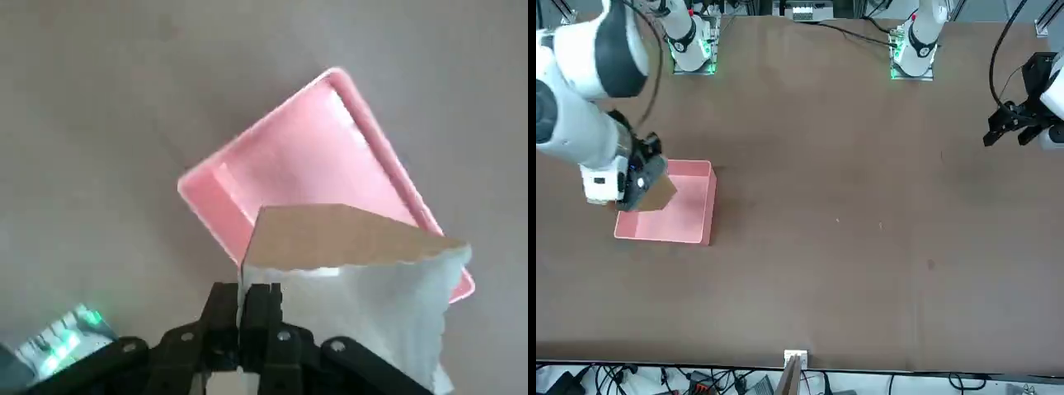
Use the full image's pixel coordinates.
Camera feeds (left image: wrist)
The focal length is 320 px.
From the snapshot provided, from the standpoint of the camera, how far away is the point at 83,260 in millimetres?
589

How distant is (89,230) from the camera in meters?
0.565

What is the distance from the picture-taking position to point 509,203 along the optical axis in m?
0.443

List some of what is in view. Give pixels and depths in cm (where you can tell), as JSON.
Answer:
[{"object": "carton", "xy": [346, 264]}, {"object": "pink tray", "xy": [211, 193], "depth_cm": 45.9}, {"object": "brown table", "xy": [100, 99], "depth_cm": 48.4}]

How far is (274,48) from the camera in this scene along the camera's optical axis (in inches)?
16.73

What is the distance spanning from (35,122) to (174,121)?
240mm

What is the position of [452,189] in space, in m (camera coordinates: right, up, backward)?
(0.263, 0.016, -0.449)

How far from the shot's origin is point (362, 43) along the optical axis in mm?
407

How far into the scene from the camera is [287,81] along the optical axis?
0.436m

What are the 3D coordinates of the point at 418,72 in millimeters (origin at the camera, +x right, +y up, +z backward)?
(196, 166, -408)

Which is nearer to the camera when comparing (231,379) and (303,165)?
(303,165)

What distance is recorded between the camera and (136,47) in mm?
452

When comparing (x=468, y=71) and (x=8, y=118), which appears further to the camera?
(x=8, y=118)

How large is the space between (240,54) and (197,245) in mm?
307

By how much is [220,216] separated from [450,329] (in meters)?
0.419

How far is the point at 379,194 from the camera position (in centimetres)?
46.5

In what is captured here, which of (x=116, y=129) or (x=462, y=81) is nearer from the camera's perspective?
(x=462, y=81)

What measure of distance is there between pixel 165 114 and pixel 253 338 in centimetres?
43.4
